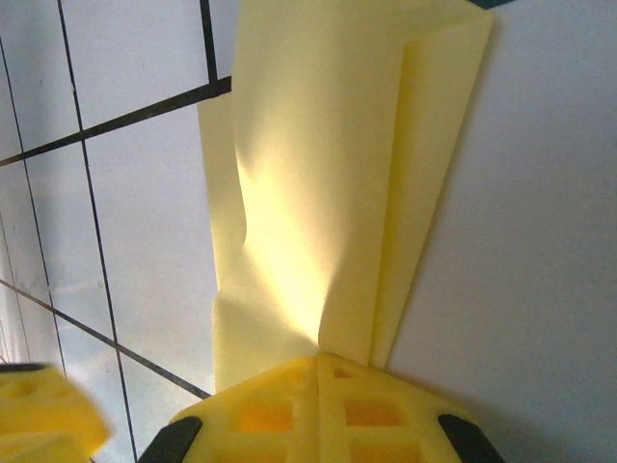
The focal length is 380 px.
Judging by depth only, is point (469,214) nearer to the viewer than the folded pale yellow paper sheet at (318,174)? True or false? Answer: True
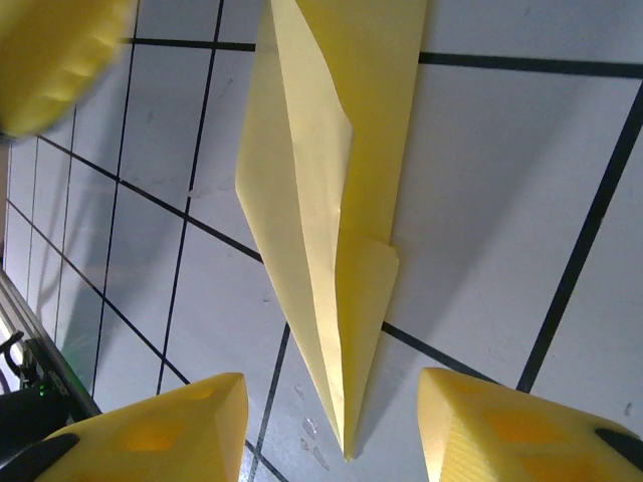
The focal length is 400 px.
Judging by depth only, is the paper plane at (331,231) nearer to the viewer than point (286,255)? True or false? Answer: True
